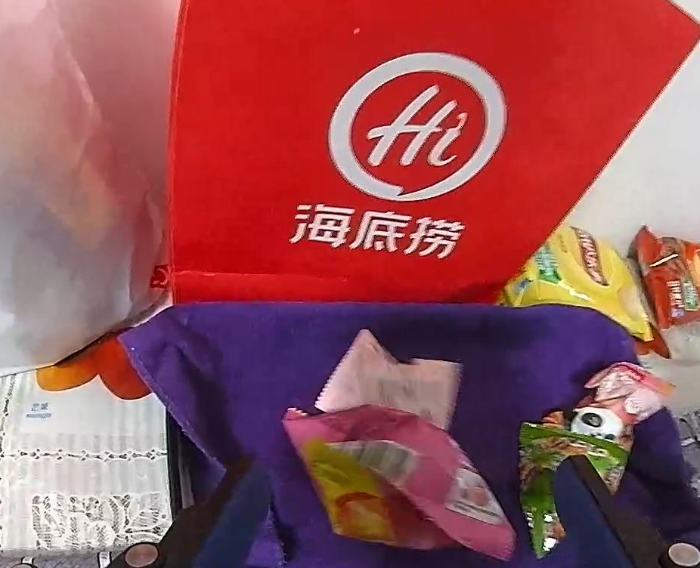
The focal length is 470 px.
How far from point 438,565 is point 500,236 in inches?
7.71

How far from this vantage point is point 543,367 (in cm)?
32.8

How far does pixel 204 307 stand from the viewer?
0.837 ft

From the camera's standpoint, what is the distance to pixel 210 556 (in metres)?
0.07

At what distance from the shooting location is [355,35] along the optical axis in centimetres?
16.6

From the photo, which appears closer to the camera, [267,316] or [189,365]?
[189,365]

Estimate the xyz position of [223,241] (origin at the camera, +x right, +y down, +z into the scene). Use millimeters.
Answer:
(-68, -24, 241)

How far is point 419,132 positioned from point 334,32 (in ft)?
0.22

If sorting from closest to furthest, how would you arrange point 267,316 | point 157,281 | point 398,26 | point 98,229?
point 398,26 < point 98,229 < point 267,316 < point 157,281

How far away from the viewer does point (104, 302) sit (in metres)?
0.24

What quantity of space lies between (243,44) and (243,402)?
0.19m

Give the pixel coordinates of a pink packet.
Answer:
(406, 480)

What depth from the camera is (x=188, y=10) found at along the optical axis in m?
0.14

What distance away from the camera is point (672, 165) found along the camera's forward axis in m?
0.40

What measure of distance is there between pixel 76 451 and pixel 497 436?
0.26 meters

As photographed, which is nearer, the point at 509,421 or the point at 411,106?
the point at 411,106

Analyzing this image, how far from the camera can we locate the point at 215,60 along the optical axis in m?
0.16

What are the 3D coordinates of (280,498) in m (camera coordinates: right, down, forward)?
(-0.039, 0.110, 0.222)

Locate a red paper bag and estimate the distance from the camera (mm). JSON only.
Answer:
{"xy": [406, 116], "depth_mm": 202}

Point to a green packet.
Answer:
[546, 468]
